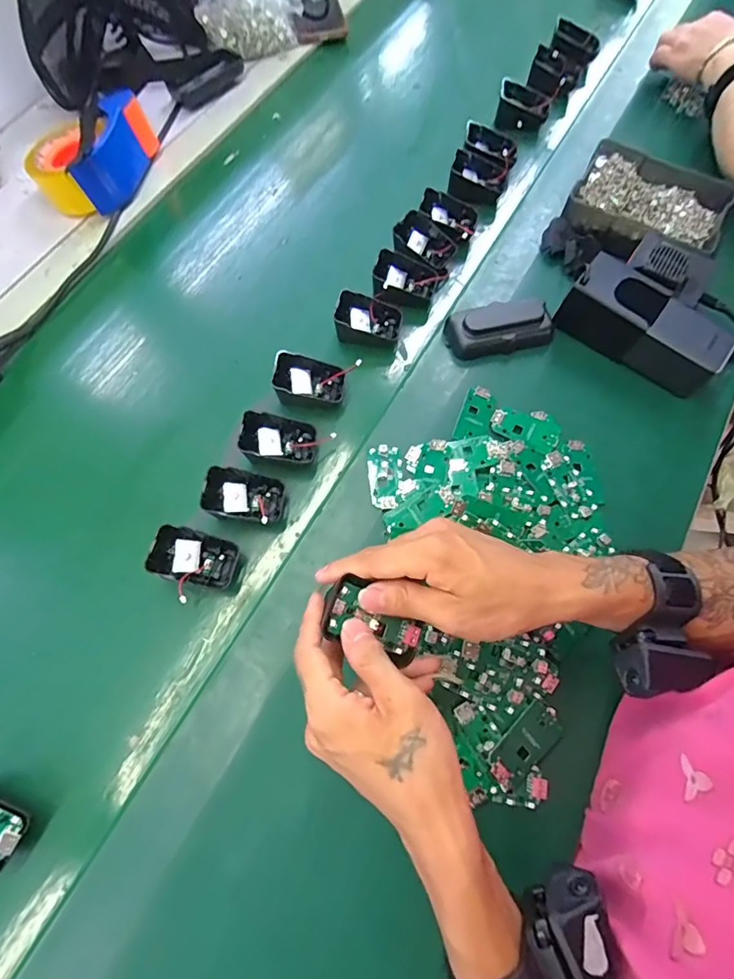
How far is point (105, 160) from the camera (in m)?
0.555
